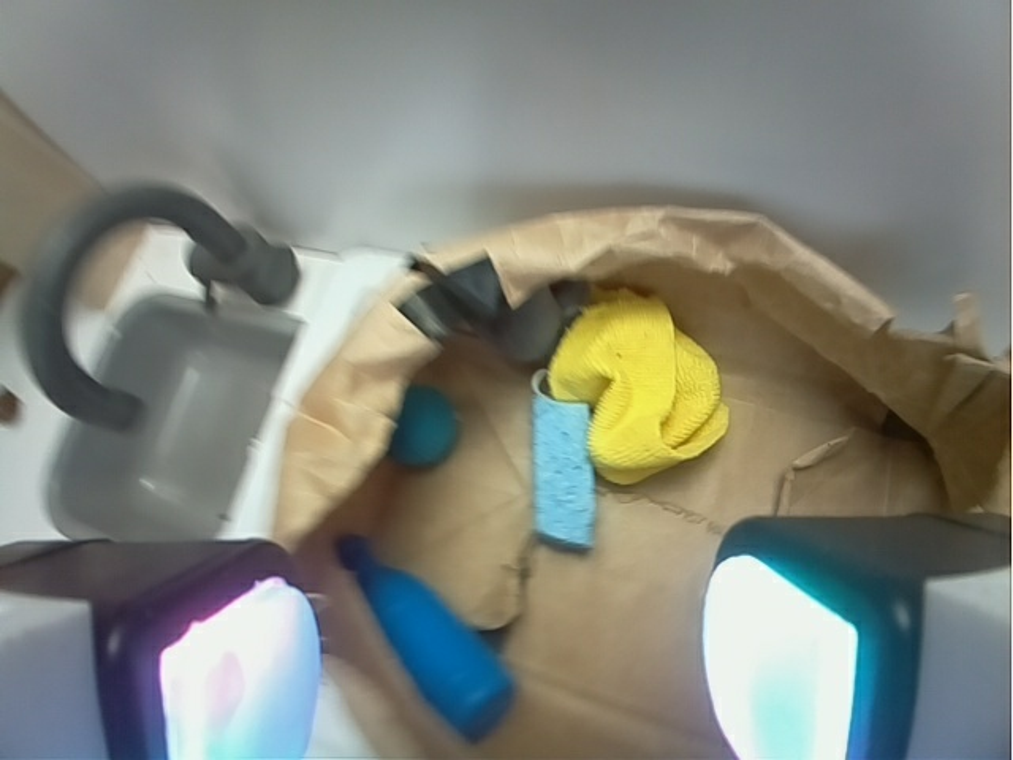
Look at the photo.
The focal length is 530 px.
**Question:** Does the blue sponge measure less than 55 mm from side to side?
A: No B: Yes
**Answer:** B

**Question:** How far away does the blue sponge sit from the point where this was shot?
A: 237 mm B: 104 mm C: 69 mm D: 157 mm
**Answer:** A

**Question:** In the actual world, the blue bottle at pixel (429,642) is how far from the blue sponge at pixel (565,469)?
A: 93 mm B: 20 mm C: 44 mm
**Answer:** A

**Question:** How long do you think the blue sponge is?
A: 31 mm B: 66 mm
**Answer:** B

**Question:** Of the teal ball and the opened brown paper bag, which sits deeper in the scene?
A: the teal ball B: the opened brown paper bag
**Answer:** A

